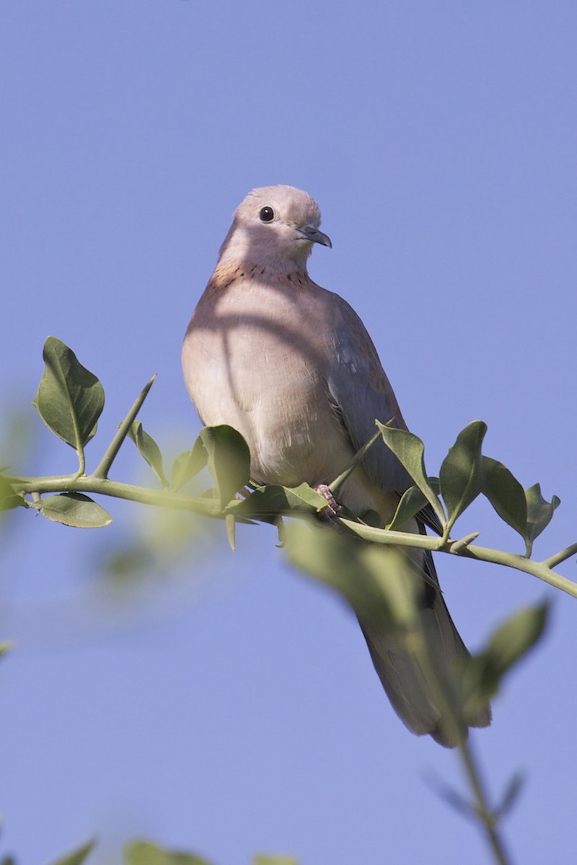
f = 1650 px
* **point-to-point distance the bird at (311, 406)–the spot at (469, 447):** 10.1in.
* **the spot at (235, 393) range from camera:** 25.0in.
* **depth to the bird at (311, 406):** 25.4in.
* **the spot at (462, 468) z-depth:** 15.4in.
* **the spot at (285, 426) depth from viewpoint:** 25.0in.
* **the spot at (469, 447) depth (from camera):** 15.4in.
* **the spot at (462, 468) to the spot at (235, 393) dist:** 9.9in.
